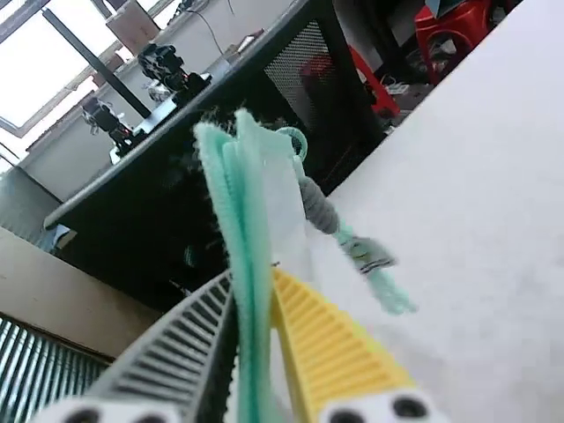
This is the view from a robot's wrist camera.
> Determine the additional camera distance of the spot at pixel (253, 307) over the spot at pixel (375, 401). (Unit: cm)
4.1cm more distance.
